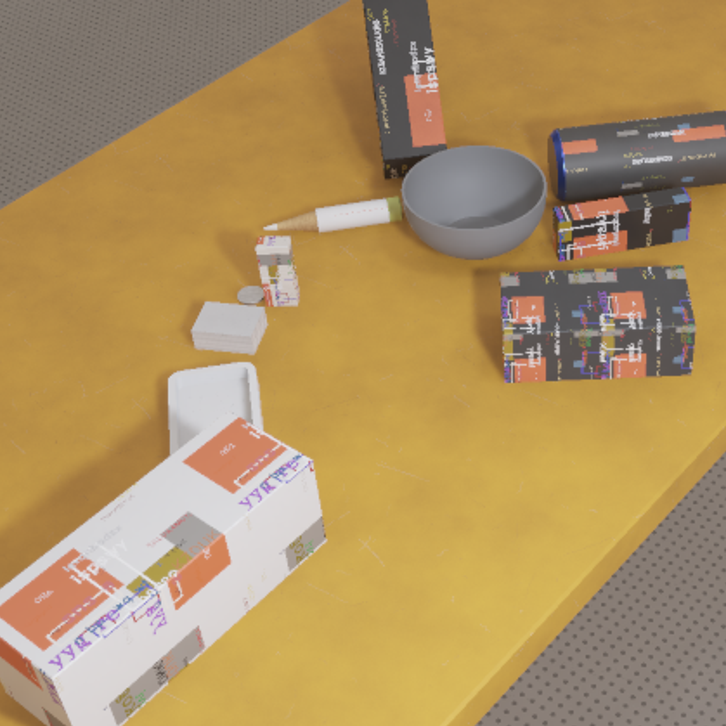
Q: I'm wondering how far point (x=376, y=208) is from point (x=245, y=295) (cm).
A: 11.8
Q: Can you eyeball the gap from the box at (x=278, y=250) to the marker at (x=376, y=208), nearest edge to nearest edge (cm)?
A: 6.5
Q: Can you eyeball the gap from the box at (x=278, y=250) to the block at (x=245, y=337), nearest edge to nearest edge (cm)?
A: 1.7
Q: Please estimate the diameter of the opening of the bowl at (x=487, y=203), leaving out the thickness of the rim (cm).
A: 9.7
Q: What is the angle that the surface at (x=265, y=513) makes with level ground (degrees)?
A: 89
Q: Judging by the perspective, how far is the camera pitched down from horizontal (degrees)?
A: 42
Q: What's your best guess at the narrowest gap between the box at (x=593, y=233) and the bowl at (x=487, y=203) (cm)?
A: 0.6
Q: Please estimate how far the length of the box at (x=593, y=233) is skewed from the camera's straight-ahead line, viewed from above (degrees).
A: 86
